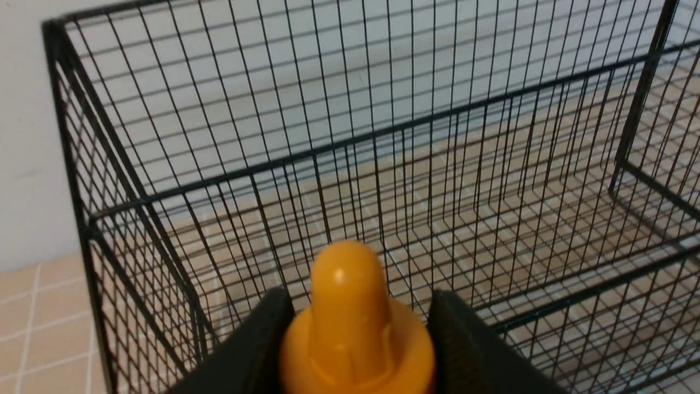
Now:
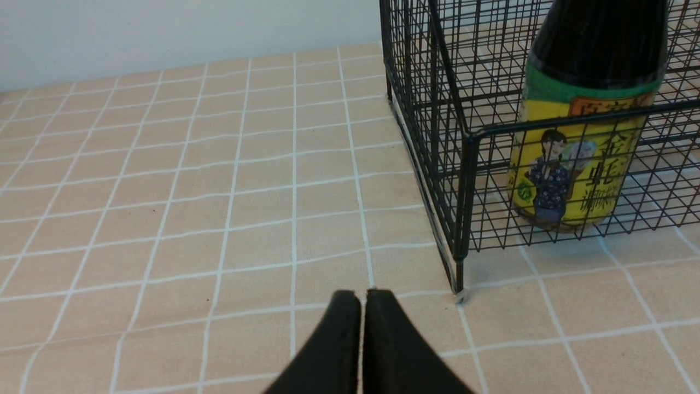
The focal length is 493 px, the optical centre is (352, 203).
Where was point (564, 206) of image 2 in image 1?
out of view
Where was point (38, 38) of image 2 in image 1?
out of view
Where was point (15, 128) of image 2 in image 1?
out of view
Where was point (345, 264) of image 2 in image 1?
out of view
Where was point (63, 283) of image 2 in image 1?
out of view
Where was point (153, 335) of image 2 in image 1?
out of view
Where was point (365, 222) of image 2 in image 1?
out of view
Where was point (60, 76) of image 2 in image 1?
out of view
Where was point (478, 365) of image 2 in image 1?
out of view
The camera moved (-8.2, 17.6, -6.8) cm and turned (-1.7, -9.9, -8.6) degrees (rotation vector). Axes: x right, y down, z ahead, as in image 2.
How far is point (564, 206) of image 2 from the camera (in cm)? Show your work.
In image 1: out of view, so can't triangulate
Depth ≈ 29.1 cm
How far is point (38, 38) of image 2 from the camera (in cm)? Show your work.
In image 1: out of view, so can't triangulate
Depth ≈ 53.8 cm
